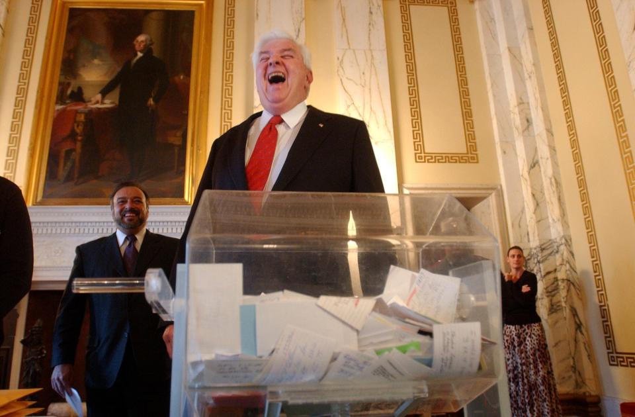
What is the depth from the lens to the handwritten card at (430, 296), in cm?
79.5
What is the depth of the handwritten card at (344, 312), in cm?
72.5
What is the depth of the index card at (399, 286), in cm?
81.7
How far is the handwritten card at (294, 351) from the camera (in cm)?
68.9
